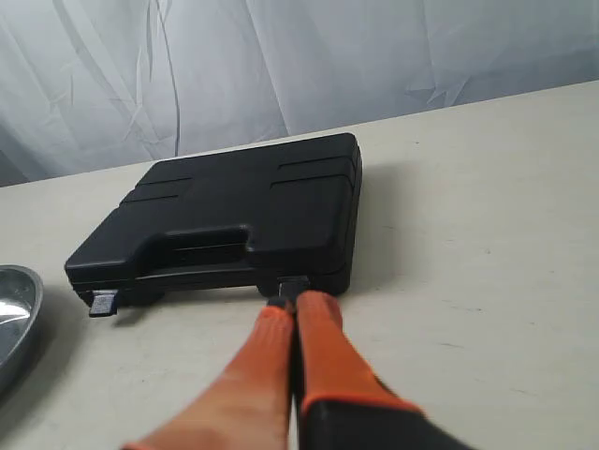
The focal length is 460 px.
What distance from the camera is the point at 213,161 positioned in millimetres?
555

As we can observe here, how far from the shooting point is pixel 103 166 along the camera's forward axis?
0.950 metres

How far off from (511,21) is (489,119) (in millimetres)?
177

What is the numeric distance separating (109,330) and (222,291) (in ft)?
0.357

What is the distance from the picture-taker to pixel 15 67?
85.6 centimetres

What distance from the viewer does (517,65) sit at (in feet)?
2.238

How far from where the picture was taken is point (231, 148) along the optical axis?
2.706 ft

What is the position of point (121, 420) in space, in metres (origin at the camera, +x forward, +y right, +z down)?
(0.341, -0.130, 0.157)

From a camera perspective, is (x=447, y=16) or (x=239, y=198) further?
(x=447, y=16)

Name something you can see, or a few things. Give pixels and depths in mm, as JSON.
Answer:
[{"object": "case", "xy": [243, 211], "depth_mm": 442}]

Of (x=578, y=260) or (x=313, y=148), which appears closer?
(x=578, y=260)

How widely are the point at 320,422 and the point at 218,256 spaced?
0.386 metres

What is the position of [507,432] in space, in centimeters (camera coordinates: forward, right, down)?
(26.5, 11.9, 12.9)

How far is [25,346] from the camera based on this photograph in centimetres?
40.1

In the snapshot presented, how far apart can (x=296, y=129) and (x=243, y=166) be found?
0.996 feet

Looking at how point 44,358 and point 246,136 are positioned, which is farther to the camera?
point 246,136

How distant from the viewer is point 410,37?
691mm

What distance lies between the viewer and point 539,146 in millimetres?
499
